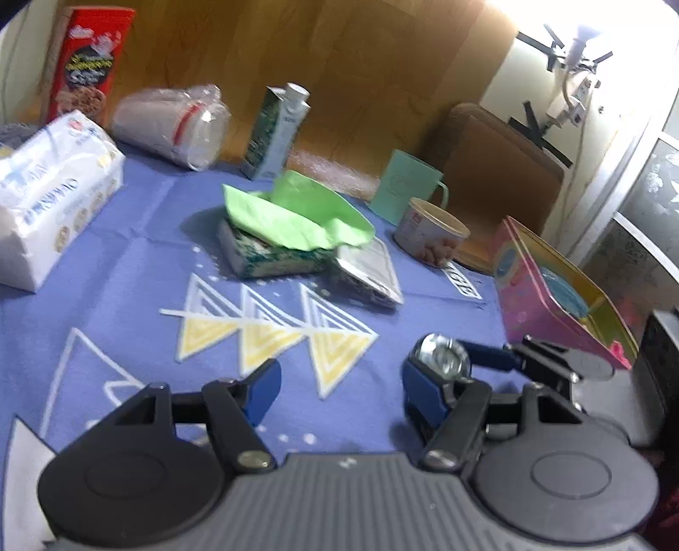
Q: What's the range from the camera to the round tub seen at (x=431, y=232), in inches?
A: ~13.8 in
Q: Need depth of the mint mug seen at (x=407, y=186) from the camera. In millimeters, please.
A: ~421 mm
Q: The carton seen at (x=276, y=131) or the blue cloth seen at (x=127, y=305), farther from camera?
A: the carton
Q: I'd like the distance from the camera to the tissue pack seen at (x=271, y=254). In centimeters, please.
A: ~21.8 cm
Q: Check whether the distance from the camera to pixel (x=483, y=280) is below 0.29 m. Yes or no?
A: no
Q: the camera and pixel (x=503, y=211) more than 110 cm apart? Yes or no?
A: no
